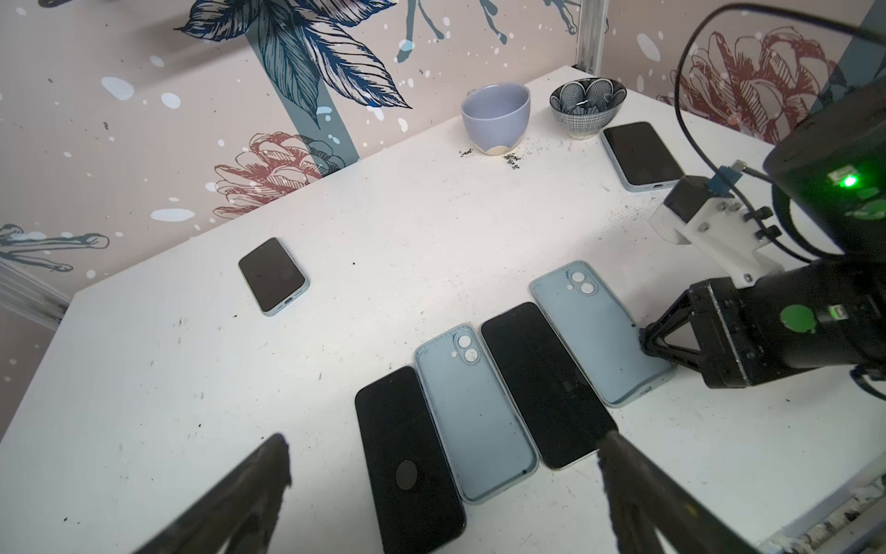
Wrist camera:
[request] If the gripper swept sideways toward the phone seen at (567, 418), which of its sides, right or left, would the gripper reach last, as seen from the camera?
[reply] right
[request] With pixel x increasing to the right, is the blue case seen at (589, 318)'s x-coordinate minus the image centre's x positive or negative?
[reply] positive
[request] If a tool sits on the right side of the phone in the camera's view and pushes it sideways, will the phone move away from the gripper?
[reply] no
